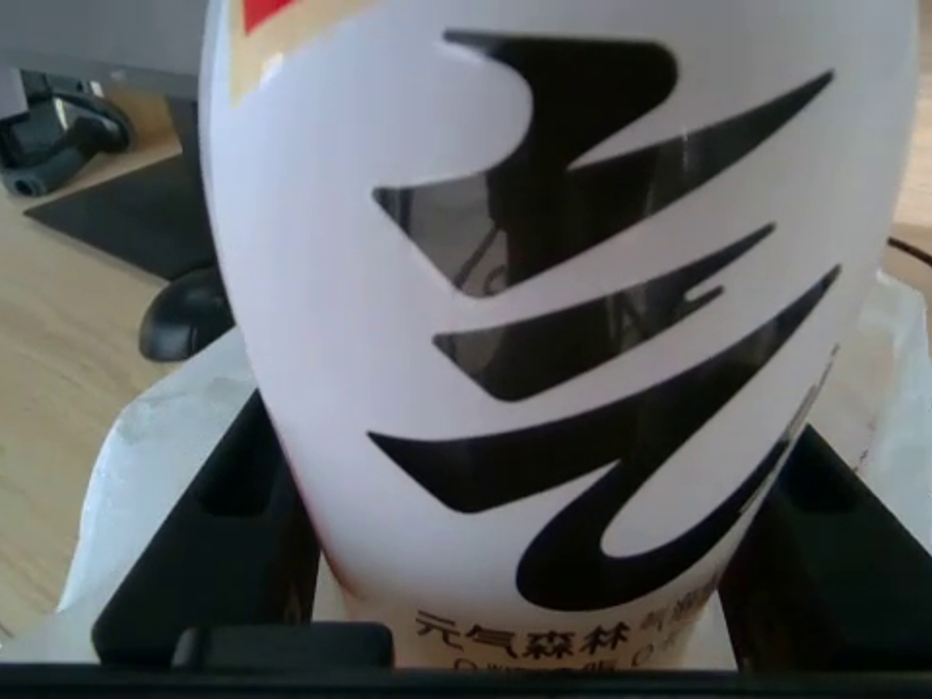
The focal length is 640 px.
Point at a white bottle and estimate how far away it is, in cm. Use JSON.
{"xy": [560, 290], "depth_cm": 5.4}
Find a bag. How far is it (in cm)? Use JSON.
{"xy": [152, 447], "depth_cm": 18.2}
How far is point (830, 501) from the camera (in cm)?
8.3
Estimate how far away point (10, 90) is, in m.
0.899
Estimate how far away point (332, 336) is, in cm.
6.0
